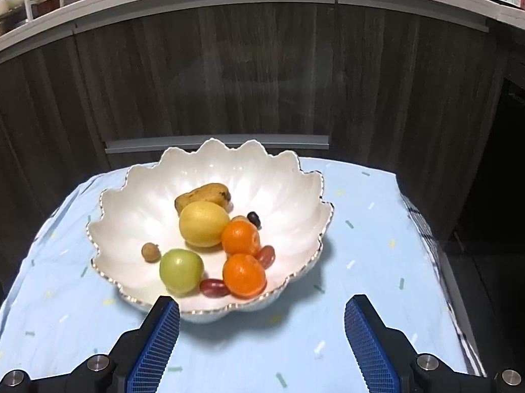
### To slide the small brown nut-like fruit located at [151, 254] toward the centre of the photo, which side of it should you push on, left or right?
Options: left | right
left

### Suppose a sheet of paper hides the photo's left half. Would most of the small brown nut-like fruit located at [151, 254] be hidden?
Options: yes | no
yes

